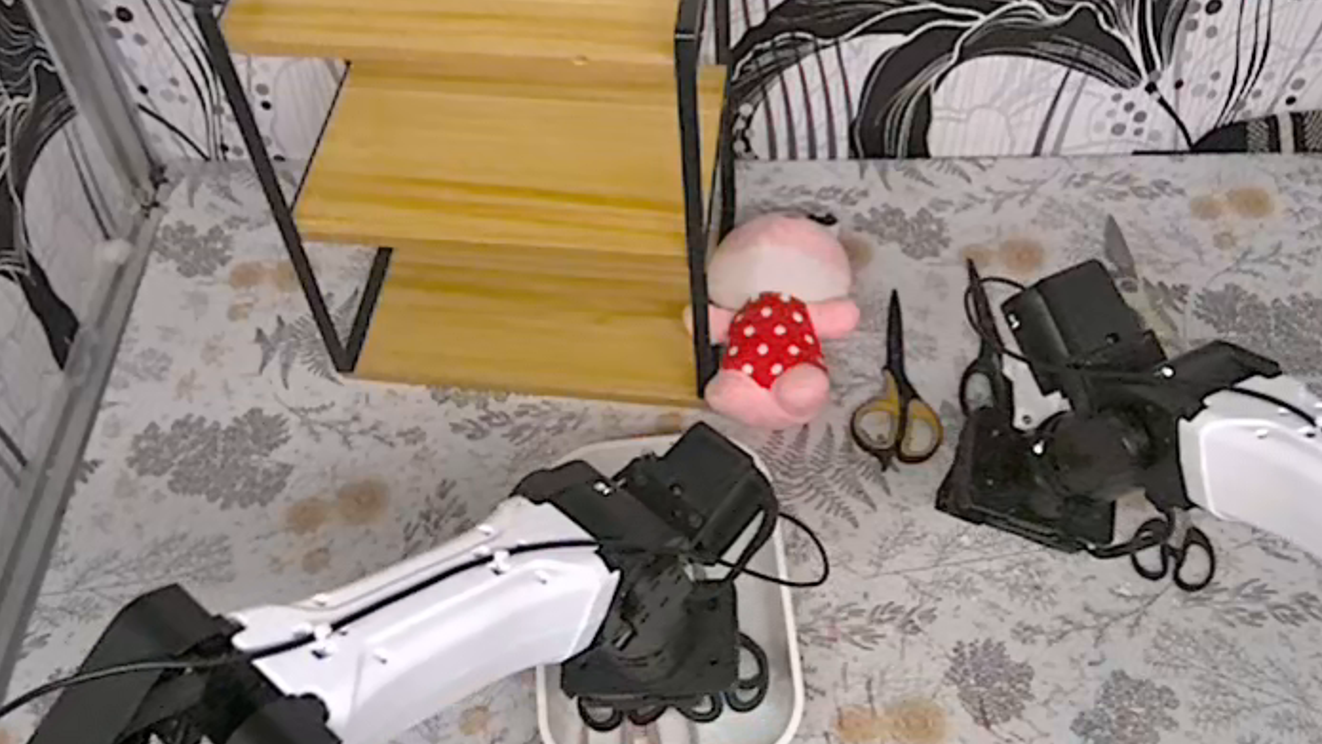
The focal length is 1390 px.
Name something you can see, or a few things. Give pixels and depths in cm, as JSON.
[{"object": "pink plush pig toy", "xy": [778, 284], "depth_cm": 107.9}, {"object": "wooden shelf black frame", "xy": [482, 101], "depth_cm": 106.4}]
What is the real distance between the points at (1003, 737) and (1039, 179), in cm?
51.9
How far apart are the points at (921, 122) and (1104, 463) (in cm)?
59.5
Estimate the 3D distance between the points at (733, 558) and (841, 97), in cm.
58.1
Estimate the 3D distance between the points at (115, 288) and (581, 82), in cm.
62.3
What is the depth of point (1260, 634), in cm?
95.1
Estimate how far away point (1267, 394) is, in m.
0.655
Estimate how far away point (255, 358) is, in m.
1.108
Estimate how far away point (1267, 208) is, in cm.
120.8
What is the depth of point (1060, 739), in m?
0.909
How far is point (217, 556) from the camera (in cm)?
99.8
